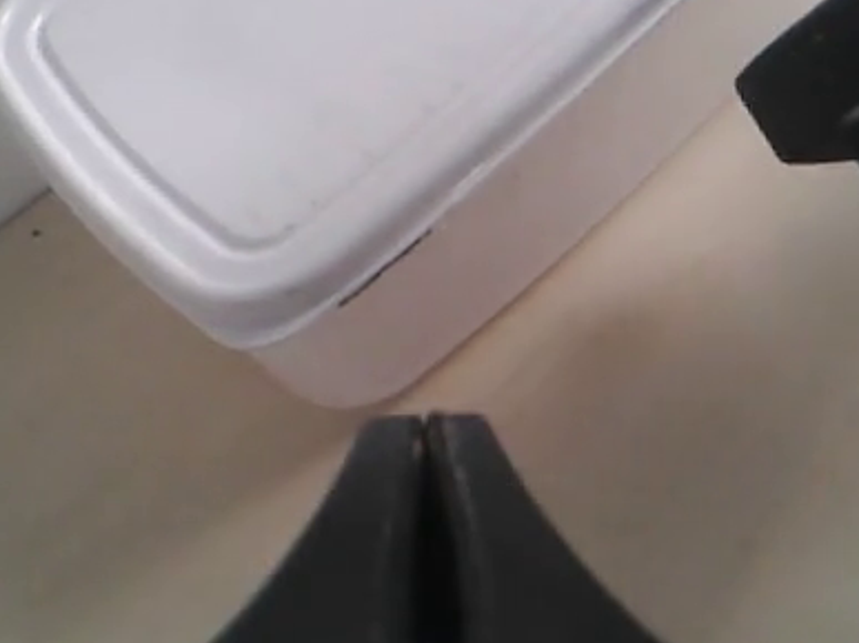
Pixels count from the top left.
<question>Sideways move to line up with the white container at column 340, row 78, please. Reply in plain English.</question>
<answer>16mm to the left or so.</answer>
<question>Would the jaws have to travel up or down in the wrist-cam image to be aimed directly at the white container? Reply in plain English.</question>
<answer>Up, toward the white container.</answer>
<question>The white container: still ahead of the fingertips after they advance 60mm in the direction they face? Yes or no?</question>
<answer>Yes</answer>
